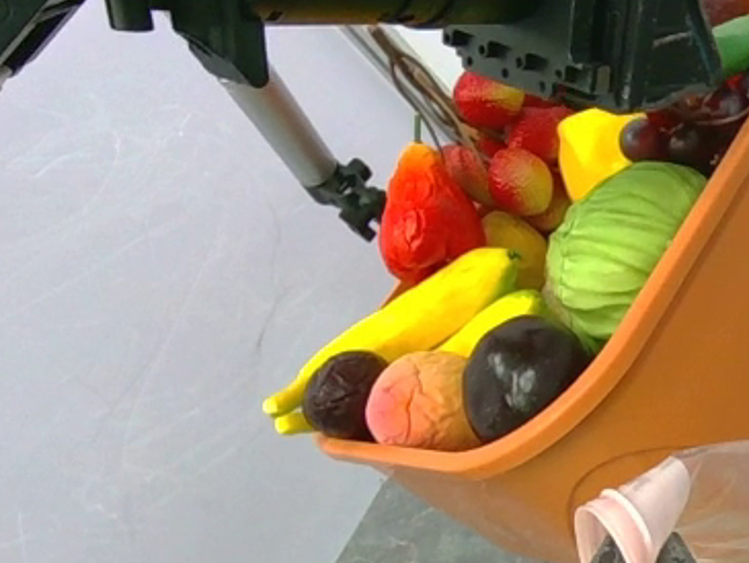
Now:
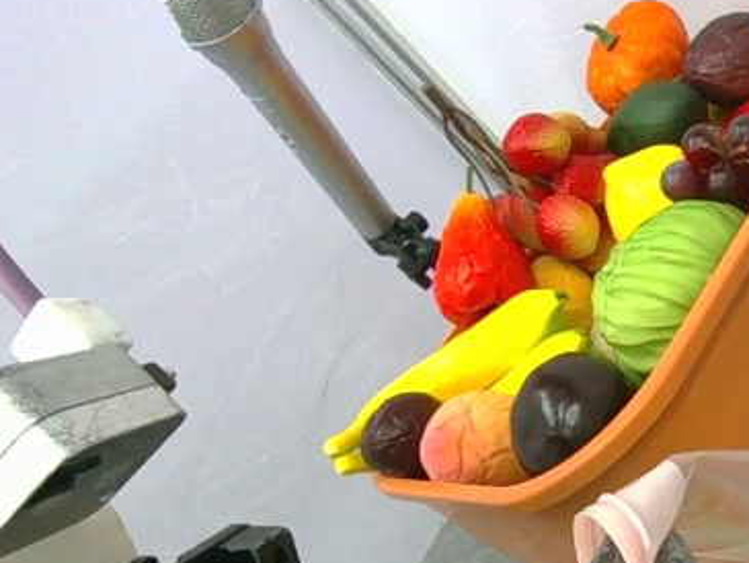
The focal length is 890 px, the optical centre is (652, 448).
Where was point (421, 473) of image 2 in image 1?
[367, 435]
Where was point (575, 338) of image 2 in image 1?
[528, 299]
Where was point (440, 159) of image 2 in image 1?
[385, 105]
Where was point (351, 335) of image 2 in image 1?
[288, 286]
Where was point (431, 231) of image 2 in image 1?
[375, 180]
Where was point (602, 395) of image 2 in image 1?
[558, 361]
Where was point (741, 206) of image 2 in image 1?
[702, 169]
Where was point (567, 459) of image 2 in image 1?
[522, 426]
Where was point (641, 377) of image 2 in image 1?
[598, 343]
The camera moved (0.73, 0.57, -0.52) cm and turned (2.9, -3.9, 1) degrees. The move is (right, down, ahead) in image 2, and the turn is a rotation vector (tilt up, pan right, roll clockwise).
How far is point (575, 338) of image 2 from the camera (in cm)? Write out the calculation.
Match in image 1: (528, 299)
Lens distortion: small
With the camera's turn undone = (528, 299) rotated by (-2.9, 3.9, -1) degrees = (588, 347)
Disparity in x = 588 - 575 = 13 px
Pixels from centre = 588 - 652 = -64 px
Depth = (focal length × move right - pixels from centre × move ahead) / disparity = (890 × 0.73 - (-64) × (-0.52)) / 13 = (649.7 - 33.28) / 13 = 616.42 / 13 = 47.4 cm
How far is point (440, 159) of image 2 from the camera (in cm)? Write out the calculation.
Match in image 1: (385, 105)
Lens distortion: small
With the camera's turn undone = (385, 105) rotated by (-2.9, 3.9, -1) degrees = (449, 165)
Disparity in x = 449 - 440 = 9 px, too small to triangulate
Estimated depth ≈ 94.1 cm
